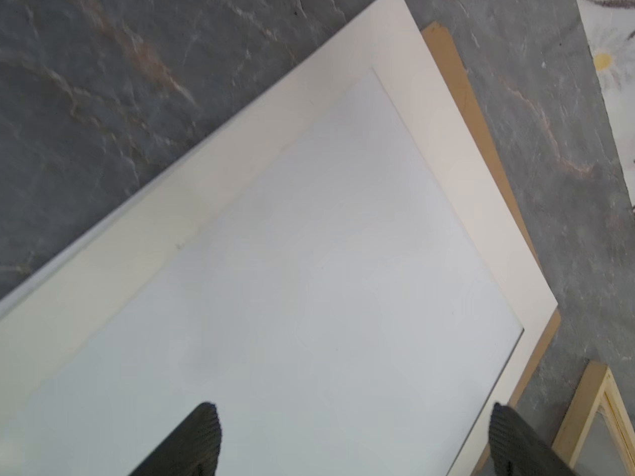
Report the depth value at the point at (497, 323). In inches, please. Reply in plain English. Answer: Looking through the camera, the point at (497, 323) is about 10.9 inches away.
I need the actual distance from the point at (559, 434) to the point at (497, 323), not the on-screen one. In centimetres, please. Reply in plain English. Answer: The distance from the point at (559, 434) to the point at (497, 323) is 18.0 centimetres.
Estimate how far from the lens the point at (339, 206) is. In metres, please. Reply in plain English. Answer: The distance from the camera to the point at (339, 206) is 0.201 metres.
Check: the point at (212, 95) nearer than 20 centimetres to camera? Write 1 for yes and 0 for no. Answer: 1
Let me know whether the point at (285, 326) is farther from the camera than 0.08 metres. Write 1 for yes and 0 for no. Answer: 1
